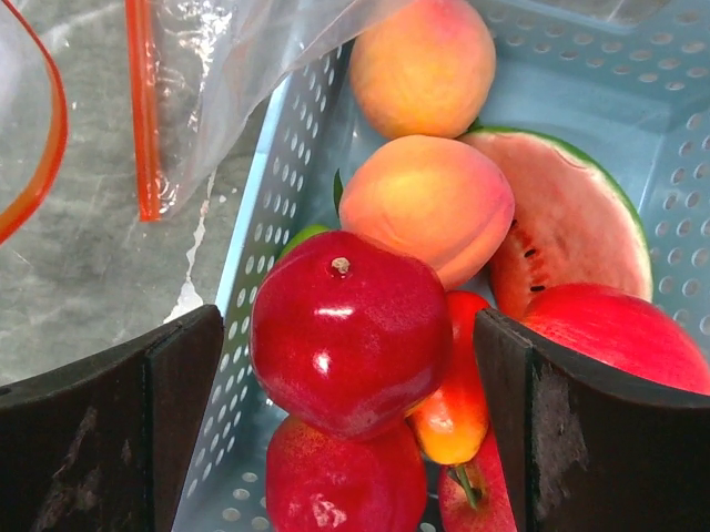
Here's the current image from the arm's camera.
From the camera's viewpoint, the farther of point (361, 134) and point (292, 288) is point (361, 134).
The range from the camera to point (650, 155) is 251 mm.
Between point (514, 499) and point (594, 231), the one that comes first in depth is point (514, 499).
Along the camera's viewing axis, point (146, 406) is 93 mm out.
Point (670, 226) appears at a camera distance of 227 mm.
